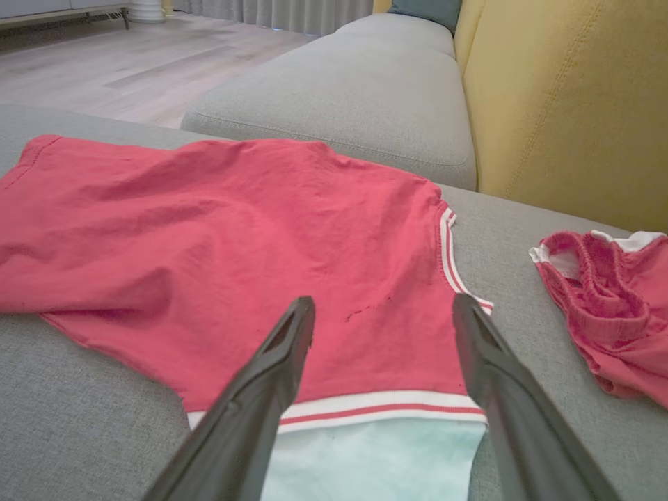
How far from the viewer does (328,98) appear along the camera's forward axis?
0.69m

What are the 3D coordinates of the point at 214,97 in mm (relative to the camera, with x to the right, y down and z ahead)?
(-216, -279, 681)

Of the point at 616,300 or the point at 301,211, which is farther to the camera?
the point at 301,211

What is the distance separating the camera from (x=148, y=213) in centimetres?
29.2

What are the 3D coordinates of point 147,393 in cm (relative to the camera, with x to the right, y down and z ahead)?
(-10.2, 7.9, 19.5)

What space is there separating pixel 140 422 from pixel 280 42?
11.014 feet

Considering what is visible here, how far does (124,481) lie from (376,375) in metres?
0.14

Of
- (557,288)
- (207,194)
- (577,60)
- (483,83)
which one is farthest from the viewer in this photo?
(483,83)

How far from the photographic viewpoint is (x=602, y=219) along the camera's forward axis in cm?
49.4

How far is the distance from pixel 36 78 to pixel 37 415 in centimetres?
215.5

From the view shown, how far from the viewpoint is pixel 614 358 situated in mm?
201

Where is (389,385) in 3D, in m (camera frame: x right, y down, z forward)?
(0.032, 0.079, 0.193)

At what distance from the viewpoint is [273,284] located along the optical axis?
24.6 cm

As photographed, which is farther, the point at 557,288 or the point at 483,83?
the point at 483,83

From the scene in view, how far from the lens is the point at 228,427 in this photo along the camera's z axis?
0.219 feet

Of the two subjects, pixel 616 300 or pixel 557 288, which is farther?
pixel 557 288

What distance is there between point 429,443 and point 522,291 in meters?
0.16

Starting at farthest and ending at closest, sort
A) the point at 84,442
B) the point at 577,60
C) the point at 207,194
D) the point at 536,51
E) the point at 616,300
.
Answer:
1. the point at 536,51
2. the point at 577,60
3. the point at 207,194
4. the point at 616,300
5. the point at 84,442

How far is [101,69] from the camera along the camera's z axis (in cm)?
192.2

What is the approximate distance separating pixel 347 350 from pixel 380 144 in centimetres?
47.0

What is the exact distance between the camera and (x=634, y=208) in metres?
0.47

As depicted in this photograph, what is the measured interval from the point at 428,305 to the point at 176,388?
16.6 centimetres

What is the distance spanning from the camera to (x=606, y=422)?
0.608 feet
